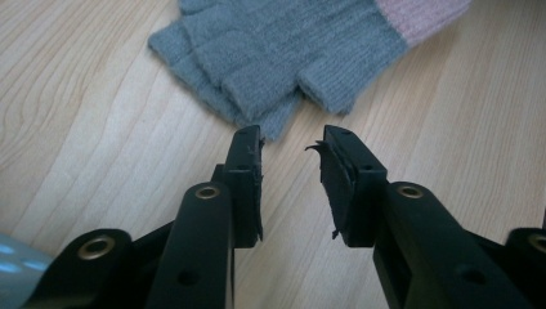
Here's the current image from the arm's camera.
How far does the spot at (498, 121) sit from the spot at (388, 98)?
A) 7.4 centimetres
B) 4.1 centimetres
A
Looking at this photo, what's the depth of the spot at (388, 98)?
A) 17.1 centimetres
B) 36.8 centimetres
A
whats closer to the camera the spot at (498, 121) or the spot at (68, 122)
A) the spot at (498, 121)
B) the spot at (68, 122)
B
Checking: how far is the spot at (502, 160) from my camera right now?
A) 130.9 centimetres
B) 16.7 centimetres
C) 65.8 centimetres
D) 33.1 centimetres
B
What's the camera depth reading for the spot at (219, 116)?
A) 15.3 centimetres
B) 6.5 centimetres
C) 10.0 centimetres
A
